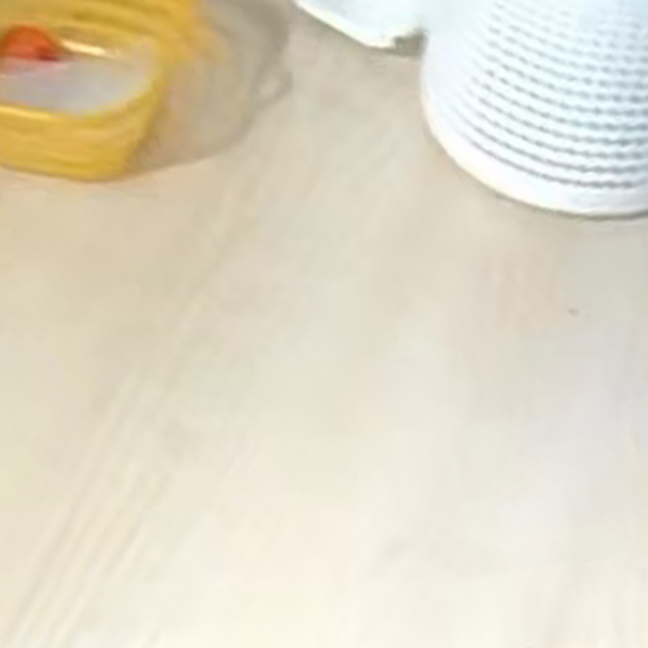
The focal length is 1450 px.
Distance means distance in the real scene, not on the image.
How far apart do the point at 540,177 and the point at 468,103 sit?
6.4cm

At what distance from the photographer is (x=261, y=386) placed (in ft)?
2.572

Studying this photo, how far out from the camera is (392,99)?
949mm

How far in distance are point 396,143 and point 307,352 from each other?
17.8 centimetres

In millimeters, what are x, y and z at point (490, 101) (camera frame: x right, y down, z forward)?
(91, -120, 798)

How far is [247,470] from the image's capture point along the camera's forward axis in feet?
2.448

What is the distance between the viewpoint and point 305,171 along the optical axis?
0.884m

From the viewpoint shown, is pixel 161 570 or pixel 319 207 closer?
pixel 161 570

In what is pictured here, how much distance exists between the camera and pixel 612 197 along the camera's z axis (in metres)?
0.842

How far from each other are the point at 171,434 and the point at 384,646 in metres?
0.163

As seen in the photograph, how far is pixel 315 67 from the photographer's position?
0.973m

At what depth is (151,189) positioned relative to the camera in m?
0.849

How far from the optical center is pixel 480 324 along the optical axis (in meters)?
0.820

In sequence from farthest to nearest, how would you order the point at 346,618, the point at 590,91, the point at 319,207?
the point at 319,207 → the point at 590,91 → the point at 346,618

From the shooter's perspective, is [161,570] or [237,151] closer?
[161,570]

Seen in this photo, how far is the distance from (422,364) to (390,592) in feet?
0.482

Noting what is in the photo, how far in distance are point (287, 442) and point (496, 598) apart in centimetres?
13.8

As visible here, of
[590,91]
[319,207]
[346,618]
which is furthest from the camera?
[319,207]

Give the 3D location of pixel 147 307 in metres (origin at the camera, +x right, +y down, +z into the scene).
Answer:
(-0.098, -0.008, 0.814)

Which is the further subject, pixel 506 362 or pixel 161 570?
pixel 506 362

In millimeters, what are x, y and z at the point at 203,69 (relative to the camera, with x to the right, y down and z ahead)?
(-76, -159, 936)

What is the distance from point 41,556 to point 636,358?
348 millimetres

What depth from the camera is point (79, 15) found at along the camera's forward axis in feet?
3.009
